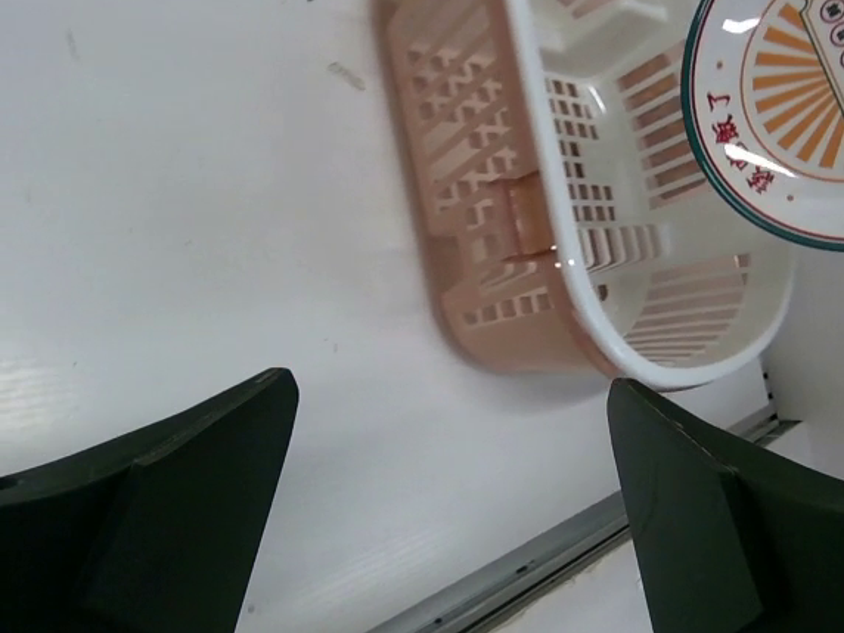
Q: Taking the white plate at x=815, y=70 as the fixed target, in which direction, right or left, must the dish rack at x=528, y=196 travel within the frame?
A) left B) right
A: B
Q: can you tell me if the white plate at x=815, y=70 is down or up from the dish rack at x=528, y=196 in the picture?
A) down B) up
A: B
